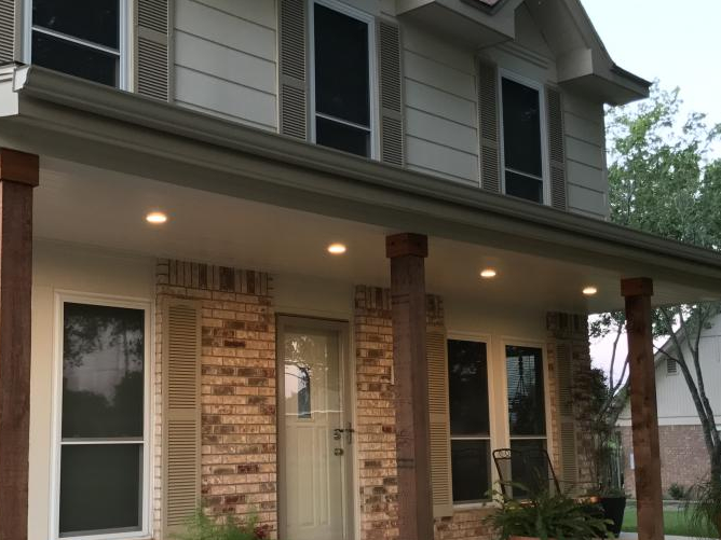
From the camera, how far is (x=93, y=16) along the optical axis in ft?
23.0

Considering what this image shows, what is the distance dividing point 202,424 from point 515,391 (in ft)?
14.5

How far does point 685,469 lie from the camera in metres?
30.5

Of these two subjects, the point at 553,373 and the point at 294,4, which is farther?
the point at 553,373

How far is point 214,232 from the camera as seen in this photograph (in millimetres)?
6698

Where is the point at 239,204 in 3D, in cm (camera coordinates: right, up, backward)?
(-70, 38, -581)

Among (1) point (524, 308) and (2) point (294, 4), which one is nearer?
(2) point (294, 4)

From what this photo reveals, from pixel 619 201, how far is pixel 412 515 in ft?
46.2

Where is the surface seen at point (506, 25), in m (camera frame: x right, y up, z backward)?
(1.39, 2.34, -9.93)

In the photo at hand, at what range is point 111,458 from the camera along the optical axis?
7.18m

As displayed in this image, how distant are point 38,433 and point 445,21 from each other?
5.23 m

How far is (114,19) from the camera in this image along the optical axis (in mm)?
7117

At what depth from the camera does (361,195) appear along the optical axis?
230 inches

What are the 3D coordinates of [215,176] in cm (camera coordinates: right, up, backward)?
(-74, 48, -514)

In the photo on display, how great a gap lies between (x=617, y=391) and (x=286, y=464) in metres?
14.6

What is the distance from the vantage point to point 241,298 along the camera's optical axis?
26.7 feet

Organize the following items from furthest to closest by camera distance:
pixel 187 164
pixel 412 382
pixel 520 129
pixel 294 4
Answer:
pixel 520 129, pixel 294 4, pixel 412 382, pixel 187 164

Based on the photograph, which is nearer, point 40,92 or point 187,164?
point 40,92

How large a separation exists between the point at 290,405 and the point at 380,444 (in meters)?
1.05

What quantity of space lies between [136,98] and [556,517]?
4350 millimetres

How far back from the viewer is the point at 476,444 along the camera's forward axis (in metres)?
10.4

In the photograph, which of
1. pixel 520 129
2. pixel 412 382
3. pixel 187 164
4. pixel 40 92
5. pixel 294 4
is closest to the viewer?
pixel 40 92

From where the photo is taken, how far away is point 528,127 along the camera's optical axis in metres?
10.6
